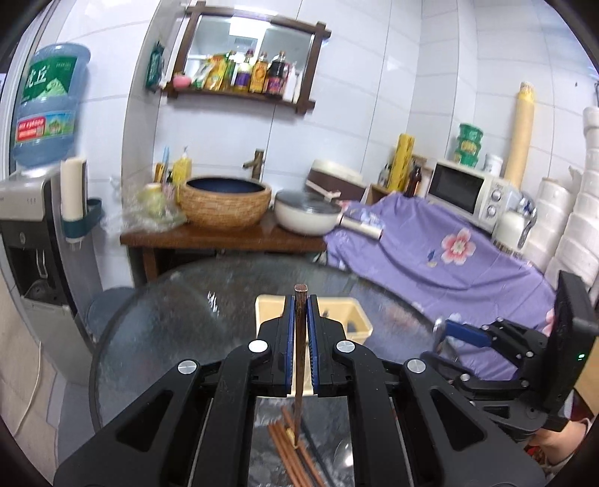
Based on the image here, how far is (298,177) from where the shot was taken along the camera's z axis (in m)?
1.233

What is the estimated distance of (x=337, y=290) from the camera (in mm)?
617

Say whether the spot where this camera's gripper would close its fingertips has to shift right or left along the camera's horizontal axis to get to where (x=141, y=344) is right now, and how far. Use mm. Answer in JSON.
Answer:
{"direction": "left", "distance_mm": 283}

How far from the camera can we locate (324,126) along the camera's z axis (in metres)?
1.145

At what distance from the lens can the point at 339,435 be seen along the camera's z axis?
249 millimetres

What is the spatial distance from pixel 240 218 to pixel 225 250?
125 millimetres

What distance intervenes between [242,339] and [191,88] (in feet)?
3.314

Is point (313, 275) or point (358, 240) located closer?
point (313, 275)

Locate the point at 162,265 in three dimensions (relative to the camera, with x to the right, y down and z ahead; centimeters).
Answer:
(-53.9, 9.1, 79.6)

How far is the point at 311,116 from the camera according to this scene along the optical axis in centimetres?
109.9

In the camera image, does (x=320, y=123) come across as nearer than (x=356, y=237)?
No

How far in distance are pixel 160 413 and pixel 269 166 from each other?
3.944 ft

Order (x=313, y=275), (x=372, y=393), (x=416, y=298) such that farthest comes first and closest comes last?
(x=416, y=298)
(x=313, y=275)
(x=372, y=393)

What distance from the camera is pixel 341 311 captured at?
1.045 feet

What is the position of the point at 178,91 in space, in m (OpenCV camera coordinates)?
(-0.556, -0.695, 0.794)

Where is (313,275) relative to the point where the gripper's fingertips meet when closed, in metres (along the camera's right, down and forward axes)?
(0.043, 0.063, 0.536)

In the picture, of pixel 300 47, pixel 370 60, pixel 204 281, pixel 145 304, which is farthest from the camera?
pixel 370 60

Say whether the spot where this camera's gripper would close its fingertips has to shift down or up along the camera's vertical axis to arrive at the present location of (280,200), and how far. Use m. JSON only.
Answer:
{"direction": "up", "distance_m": 0.195}

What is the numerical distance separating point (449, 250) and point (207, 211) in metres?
0.967

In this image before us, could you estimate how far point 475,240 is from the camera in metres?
0.738

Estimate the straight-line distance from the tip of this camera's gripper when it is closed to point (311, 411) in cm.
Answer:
27.4

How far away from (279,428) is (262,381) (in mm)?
283

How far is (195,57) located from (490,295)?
1.629m

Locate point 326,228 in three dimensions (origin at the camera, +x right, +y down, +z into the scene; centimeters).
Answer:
(10.8, -5.4, 90.6)

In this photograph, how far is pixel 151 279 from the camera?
0.748 m

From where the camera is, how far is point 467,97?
35.88 inches
